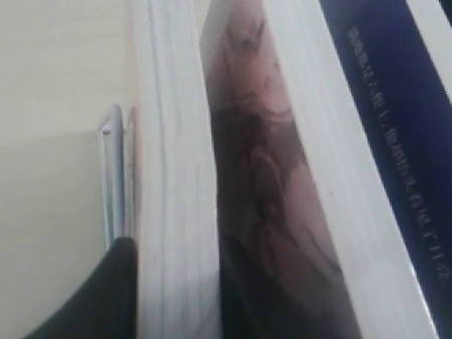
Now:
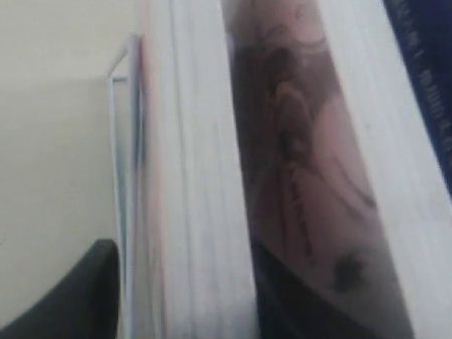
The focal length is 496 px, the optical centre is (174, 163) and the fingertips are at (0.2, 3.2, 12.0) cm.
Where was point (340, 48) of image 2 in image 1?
[304, 118]
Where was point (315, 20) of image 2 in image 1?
[282, 92]
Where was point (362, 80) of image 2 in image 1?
[325, 147]
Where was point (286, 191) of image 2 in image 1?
[264, 251]
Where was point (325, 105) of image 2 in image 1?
[293, 173]
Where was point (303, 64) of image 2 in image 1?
[273, 131]
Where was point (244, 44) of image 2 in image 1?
[221, 105]
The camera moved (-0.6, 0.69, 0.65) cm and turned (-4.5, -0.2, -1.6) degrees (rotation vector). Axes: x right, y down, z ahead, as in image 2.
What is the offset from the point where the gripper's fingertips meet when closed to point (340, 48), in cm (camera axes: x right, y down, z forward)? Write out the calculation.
Same point in image 1: (304, 118)
Lens distortion: small
With the camera's turn undone = (304, 118) rotated by (4.5, 0.2, 1.6) degrees = (309, 82)
Disparity in y = 82 - 48 = 34 px
Pixels from centre = 82 - 163 = -81 px
Depth = (focal length · move down - pixels from centre · move ahead) / disparity = (496 · 0.69 - (-81) · 0.65) / 34 = (342.24 - (-52.65)) / 34 = 394.89 / 34 = 11.6 cm
Right of the camera = (x - centre x) · depth / focal length = (340 - 174) · 11.6 / 496 = 3.9 cm
Down from the camera = (y - centre y) · depth / focal length = (48 - 163) · 11.6 / 496 = -2.7 cm
From the fingertips = (right, down, depth) - fingertips = (3.9, -2.7, 11.6) - (0.2, 3.2, 12.0) = (3.7, -5.9, -0.4) cm
Is that point where the fingertips would close? no
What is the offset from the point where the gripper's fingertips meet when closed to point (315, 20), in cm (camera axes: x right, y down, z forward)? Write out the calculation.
Same point in image 1: (282, 92)
Lens distortion: small
With the camera's turn undone = (282, 92) rotated by (4.5, 0.2, 1.6) degrees = (288, 55)
Disparity in y = 55 - 20 = 35 px
Pixels from centre = 55 - 163 = -108 px
Depth = (focal length · move down - pixels from centre · move ahead) / disparity = (496 · 0.69 - (-108) · 0.65) / 35 = (342.24 - (-70.2)) / 35 = 412.44 / 35 = 11.8 cm
Right of the camera = (x - centre x) · depth / focal length = (315 - 174) · 11.8 / 496 = 3.4 cm
Down from the camera = (y - centre y) · depth / focal length = (20 - 163) · 11.8 / 496 = -3.4 cm
From the fingertips = (right, down, depth) - fingertips = (3.4, -3.4, 11.8) - (0.2, 3.2, 12.0) = (3.2, -6.6, -0.2) cm
Is that point where the fingertips would close? no
